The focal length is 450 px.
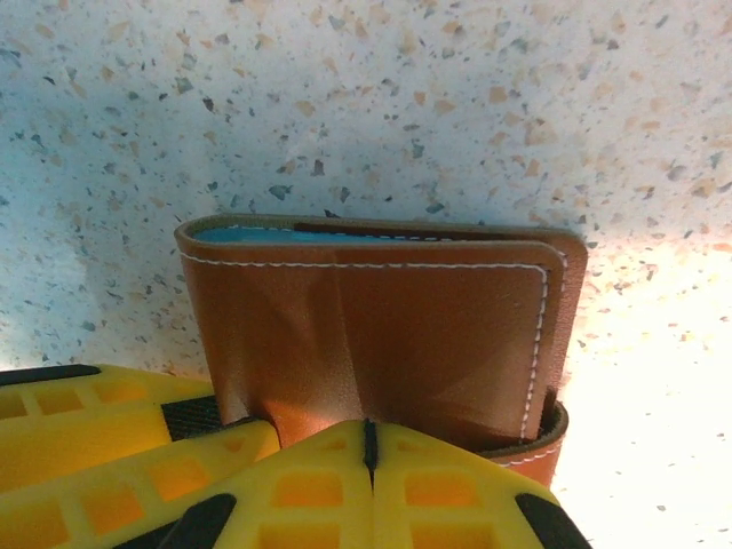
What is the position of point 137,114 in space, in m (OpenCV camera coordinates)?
(-0.046, -0.033, 0.090)

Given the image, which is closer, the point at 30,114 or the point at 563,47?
the point at 563,47

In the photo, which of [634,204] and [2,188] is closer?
[634,204]

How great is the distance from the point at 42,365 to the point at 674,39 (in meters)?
0.170

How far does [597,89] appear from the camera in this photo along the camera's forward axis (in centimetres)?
7.4

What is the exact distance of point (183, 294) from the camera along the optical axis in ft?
0.361

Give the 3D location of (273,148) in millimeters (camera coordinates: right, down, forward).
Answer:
(-19, -26, 88)

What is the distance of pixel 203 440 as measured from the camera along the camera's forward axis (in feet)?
0.302

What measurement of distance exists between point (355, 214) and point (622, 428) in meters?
0.083

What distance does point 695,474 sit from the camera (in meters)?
0.111

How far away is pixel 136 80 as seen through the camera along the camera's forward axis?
0.086m

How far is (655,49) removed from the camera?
0.070m

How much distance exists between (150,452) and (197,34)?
78 millimetres

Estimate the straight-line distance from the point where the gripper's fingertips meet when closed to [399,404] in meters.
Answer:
0.010

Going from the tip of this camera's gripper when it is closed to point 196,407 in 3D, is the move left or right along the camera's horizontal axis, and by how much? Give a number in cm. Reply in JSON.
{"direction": "left", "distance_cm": 4.4}

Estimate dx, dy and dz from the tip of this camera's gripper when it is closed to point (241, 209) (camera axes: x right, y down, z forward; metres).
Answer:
(-0.028, -0.049, 0.003)

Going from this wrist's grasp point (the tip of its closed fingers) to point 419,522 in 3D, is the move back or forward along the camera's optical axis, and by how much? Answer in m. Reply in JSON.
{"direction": "back", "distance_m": 0.036}

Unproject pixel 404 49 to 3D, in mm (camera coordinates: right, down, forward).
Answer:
(6, -39, 76)

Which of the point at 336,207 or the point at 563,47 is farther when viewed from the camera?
the point at 336,207

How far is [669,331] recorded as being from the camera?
9.3cm

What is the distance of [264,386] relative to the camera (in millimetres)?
98

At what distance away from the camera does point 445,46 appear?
2.95 inches

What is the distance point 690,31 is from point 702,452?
9.5 centimetres

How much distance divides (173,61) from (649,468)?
143mm

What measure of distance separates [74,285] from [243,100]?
2.73 inches
